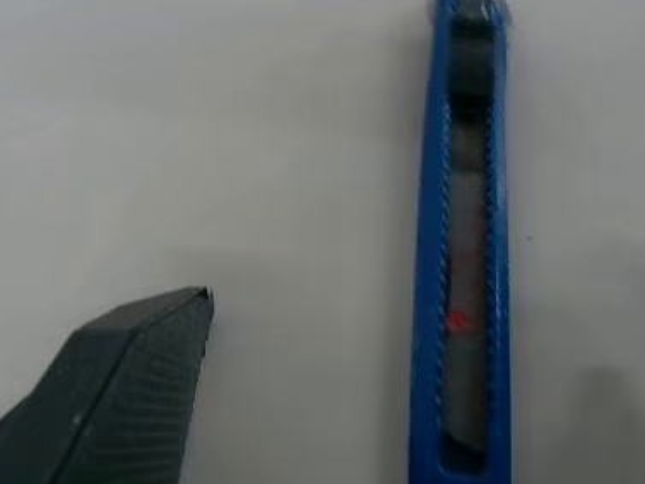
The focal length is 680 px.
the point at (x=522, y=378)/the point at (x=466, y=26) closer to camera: The point at (x=522, y=378).
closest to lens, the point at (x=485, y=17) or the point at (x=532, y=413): The point at (x=532, y=413).
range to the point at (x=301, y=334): 0.104 metres.
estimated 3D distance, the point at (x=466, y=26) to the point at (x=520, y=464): 0.078 metres.
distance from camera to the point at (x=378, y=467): 0.093 metres.
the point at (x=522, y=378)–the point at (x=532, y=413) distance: 0.005 metres.
